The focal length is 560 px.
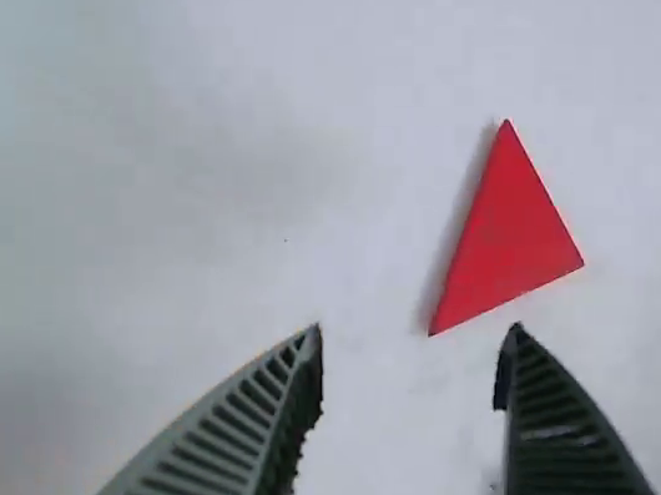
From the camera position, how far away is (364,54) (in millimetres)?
247

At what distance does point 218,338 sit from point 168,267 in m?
0.04

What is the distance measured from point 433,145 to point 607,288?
0.09 metres

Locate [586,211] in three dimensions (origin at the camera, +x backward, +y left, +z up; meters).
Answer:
(-0.236, -0.109, 0.015)

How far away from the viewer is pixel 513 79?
24.7 cm

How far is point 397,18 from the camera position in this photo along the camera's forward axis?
9.85 inches

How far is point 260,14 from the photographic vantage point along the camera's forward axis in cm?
24.8

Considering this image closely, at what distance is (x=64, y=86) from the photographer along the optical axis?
23.8 cm

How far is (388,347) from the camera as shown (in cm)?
22.2

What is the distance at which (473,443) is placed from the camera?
216mm

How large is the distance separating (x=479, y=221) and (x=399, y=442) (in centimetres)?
9.3

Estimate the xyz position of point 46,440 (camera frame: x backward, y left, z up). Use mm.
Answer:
(-215, 105, -72)

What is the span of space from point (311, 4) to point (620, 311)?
0.610 ft

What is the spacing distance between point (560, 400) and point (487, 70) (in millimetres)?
185

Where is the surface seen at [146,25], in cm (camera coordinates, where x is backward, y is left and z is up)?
(-24.4, 7.8, 9.5)

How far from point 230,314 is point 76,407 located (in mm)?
65

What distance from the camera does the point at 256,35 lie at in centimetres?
24.6

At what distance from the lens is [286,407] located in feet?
0.33
